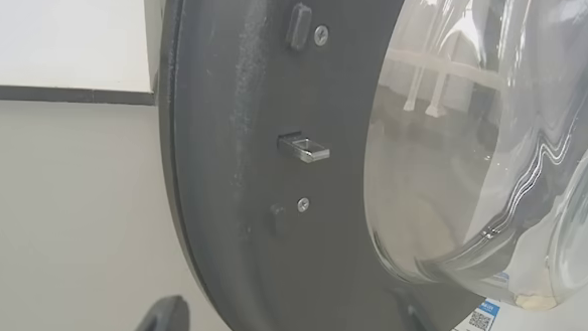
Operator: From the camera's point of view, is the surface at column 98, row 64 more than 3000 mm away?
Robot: No
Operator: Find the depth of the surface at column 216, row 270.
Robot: 249 mm
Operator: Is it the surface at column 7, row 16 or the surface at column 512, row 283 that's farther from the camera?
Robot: The surface at column 7, row 16
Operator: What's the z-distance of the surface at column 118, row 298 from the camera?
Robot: 711 mm
